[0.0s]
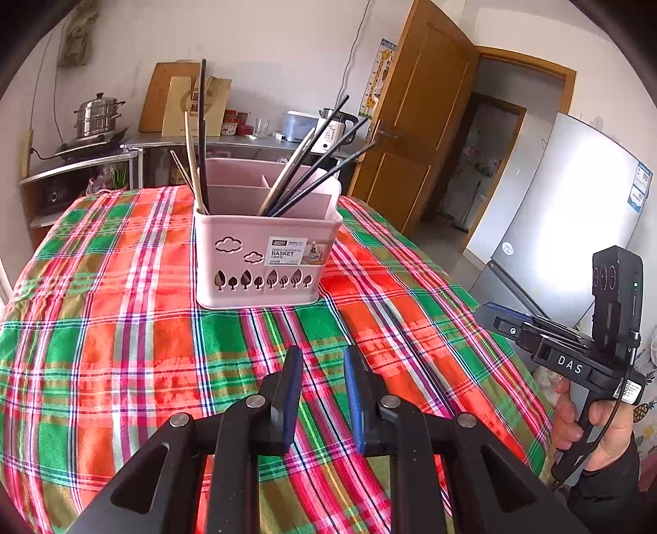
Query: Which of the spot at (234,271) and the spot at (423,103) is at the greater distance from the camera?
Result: spot at (423,103)
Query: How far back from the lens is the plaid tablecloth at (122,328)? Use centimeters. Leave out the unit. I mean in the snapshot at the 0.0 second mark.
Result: 19.1
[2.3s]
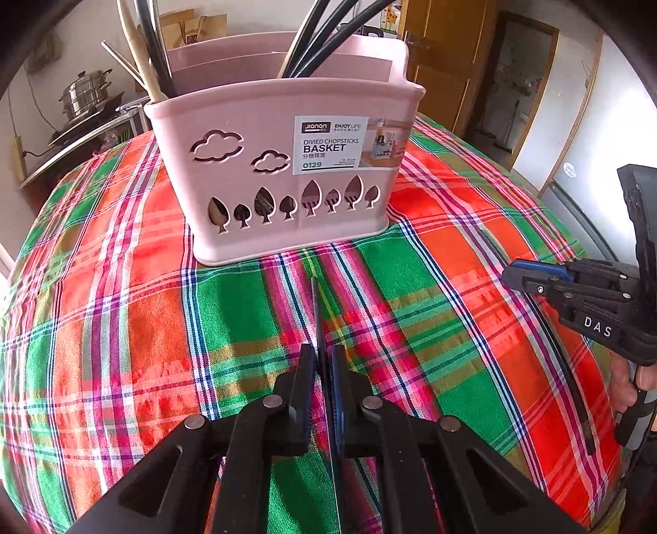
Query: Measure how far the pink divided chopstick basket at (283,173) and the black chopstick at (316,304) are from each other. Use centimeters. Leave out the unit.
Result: 7.4
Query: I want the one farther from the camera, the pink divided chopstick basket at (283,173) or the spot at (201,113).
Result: pink divided chopstick basket at (283,173)
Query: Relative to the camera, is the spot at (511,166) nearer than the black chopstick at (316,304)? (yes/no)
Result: No
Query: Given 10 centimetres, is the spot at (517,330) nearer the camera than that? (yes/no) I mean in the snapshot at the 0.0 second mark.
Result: No
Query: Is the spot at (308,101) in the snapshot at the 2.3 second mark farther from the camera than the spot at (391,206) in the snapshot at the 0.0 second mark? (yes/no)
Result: No
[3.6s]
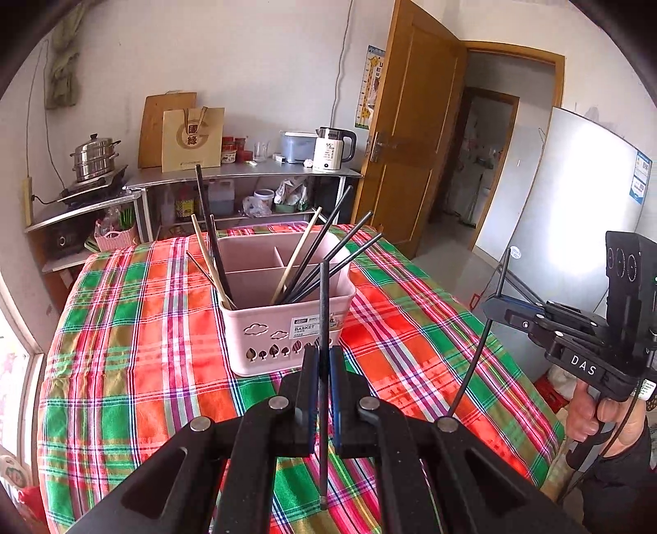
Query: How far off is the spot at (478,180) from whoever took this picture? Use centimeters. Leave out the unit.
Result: 319.6
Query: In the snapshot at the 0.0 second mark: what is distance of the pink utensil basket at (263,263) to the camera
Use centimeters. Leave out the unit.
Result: 24.6
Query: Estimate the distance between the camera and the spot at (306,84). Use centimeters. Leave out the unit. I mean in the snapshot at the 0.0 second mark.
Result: 119.8
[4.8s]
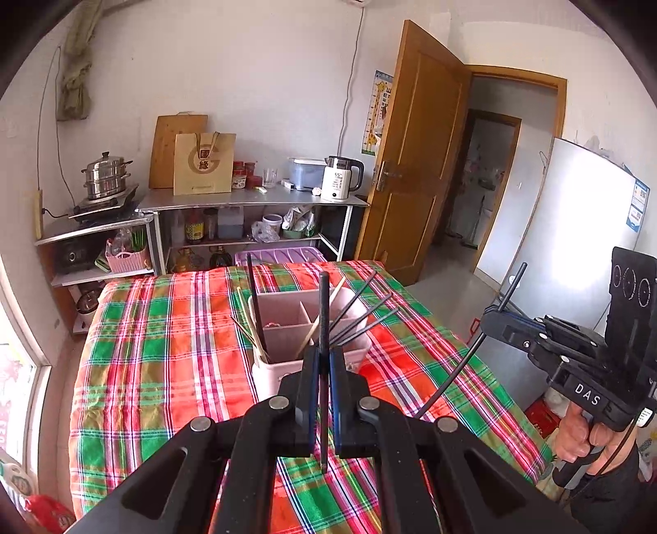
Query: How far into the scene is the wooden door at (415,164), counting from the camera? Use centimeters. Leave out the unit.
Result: 138.9
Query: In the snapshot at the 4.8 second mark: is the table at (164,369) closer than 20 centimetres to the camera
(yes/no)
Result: No
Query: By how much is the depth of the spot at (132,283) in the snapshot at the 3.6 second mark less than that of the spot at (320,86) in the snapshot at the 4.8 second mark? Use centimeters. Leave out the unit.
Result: 86.3
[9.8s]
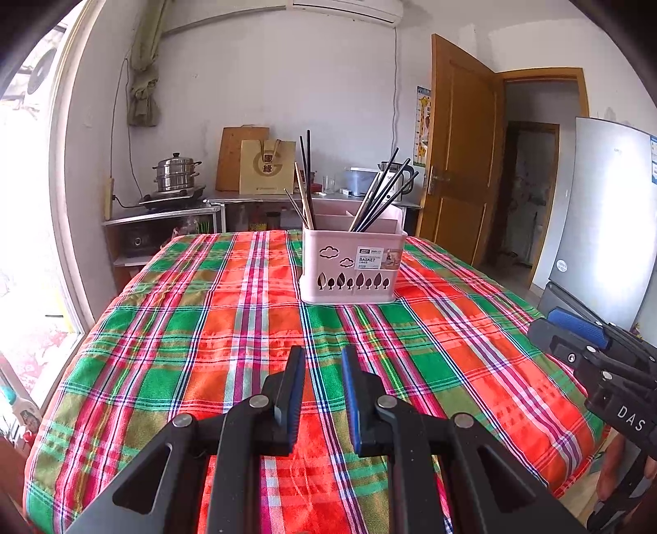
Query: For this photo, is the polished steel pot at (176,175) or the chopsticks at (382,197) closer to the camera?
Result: chopsticks
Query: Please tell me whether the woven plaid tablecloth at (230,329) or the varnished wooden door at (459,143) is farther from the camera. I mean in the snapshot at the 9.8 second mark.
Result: varnished wooden door
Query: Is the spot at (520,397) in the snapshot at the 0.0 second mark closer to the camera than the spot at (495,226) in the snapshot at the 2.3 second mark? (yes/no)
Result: No
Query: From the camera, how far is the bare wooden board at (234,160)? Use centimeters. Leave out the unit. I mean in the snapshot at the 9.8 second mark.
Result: 138.7
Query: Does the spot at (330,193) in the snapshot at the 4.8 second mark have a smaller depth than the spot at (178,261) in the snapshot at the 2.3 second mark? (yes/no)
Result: No
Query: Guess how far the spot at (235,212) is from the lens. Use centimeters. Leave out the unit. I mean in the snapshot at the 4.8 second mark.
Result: 137.3
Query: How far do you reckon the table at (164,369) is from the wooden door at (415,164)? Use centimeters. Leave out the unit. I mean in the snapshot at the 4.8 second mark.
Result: 162.2
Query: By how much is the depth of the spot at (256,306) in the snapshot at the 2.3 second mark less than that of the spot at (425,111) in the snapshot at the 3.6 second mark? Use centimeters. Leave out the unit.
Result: 107.5
